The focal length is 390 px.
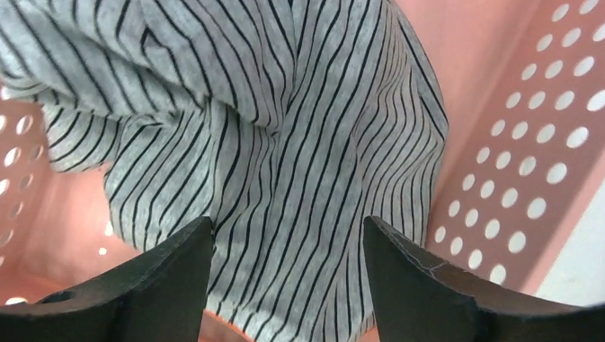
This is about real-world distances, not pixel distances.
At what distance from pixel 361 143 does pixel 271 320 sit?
0.083 m

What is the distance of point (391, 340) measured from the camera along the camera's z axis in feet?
0.354

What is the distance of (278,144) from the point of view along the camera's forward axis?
0.498 ft

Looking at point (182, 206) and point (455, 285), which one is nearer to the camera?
point (455, 285)

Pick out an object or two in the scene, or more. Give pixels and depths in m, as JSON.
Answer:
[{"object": "pink basket", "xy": [541, 117], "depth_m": 0.169}, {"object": "grey striped brief", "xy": [271, 143], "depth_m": 0.150}]

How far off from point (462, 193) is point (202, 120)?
0.434 feet

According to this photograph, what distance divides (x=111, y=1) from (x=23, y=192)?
0.122 m

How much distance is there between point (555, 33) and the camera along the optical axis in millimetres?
183

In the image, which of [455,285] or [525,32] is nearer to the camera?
[455,285]

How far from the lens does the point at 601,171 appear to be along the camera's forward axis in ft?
0.444

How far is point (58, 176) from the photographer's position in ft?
0.637

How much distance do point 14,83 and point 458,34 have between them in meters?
0.193

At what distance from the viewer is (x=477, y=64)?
207 mm

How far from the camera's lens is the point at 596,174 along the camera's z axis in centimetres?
13.5

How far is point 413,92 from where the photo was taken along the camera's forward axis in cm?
18.3

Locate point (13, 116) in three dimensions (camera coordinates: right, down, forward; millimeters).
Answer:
(-112, -21, 147)

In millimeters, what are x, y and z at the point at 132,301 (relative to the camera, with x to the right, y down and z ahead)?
(-32, 25, 72)

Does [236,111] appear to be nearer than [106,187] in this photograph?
Yes
